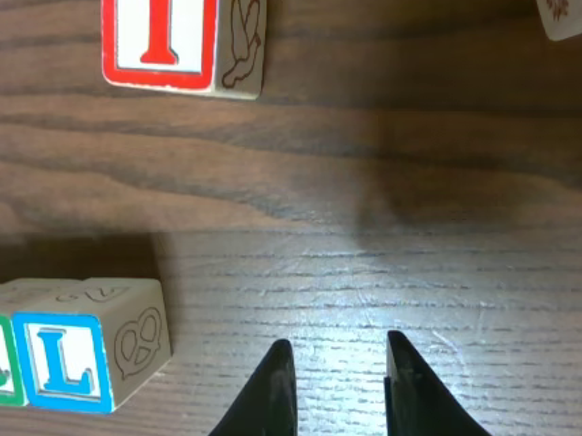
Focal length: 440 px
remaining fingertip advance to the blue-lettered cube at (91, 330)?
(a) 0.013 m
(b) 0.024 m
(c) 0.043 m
(b)
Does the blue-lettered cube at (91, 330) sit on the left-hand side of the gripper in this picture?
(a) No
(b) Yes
(b)
